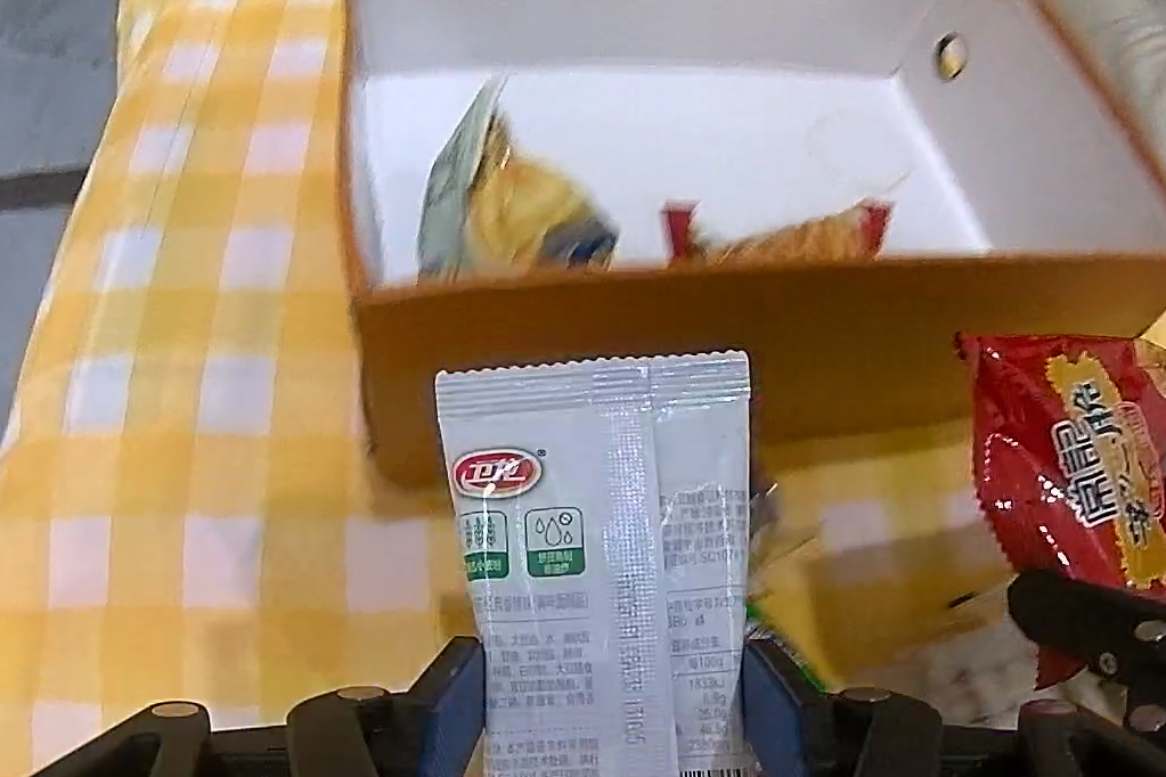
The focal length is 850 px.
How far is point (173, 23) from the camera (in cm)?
35.5
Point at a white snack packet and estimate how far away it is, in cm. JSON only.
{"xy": [596, 469], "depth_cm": 14.9}
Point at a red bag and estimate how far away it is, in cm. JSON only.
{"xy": [1090, 433], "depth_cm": 19.0}
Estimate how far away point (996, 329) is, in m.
0.262
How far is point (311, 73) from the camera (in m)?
0.354
